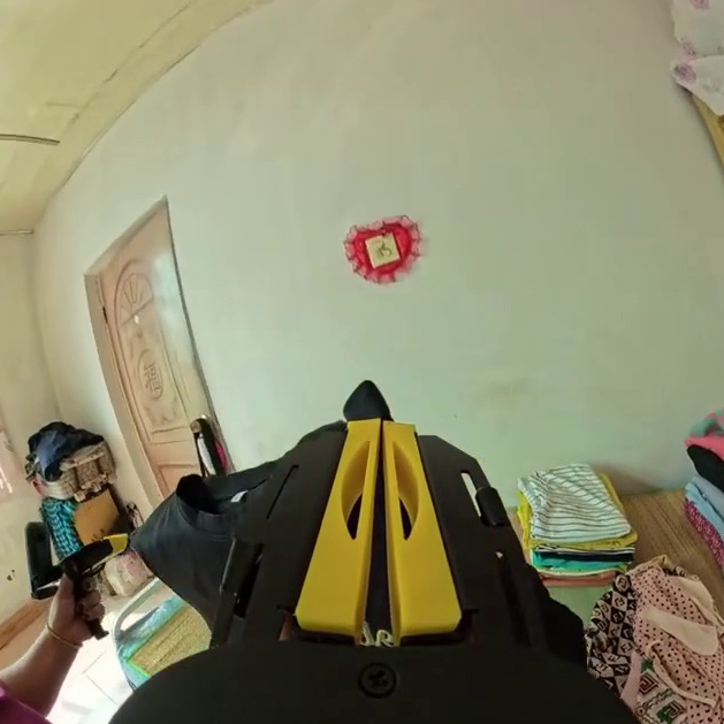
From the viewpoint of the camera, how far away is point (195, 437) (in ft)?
6.034

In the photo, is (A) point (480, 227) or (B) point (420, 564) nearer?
(B) point (420, 564)

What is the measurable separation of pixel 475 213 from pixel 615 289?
0.656m

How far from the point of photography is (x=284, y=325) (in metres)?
1.569

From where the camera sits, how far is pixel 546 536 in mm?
830

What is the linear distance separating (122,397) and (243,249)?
1749 millimetres

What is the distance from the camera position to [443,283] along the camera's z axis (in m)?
1.316

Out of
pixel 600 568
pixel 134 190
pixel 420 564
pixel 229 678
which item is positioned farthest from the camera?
pixel 134 190

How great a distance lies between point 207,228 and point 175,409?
46.81 inches

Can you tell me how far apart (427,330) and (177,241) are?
154.9cm

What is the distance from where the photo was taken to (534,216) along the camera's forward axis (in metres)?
1.155

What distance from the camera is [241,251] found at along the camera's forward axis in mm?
1589

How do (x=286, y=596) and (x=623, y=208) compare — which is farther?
(x=623, y=208)

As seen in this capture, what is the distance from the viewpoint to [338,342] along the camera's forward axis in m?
1.494

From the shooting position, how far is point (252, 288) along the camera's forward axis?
1.599 metres

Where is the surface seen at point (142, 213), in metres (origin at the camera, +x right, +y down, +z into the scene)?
(-1.464, -1.067, 1.807)

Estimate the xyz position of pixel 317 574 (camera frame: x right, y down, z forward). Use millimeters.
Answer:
(-10, 45, 58)

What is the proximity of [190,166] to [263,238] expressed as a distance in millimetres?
780

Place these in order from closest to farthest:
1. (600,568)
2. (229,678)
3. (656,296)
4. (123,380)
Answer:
(229,678)
(600,568)
(656,296)
(123,380)

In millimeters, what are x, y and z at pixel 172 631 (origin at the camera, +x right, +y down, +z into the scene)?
(-871, 1106, 923)

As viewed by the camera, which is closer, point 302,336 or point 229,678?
point 229,678

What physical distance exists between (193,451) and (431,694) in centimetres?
238.1

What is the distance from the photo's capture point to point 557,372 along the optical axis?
1.206 metres
